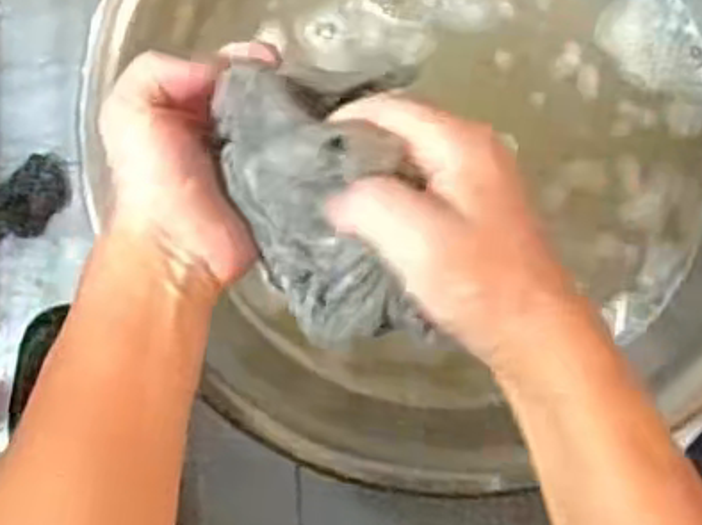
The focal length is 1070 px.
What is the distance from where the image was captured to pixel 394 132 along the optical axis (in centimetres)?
46.1

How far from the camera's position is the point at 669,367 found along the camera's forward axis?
0.687 metres

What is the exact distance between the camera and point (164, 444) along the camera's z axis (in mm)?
463

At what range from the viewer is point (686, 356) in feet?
2.235

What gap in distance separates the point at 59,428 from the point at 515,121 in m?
0.450

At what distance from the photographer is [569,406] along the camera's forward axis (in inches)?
16.83

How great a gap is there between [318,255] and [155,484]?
0.421ft

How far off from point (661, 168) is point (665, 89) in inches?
2.16

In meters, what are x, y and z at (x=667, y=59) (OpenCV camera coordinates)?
(0.221, -0.143, 0.754)

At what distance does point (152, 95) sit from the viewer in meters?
0.498

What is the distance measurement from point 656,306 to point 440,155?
34.0 centimetres

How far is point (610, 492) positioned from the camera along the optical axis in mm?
422

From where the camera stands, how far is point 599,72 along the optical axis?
2.510 feet

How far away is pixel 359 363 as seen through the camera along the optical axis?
77.1cm

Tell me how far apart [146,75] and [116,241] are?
0.081 meters

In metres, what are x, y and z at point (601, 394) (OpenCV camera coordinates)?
(0.097, 0.051, 0.428)

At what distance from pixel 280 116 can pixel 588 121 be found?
0.371 metres

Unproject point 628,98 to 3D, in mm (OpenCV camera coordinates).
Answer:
(195, -116, 762)
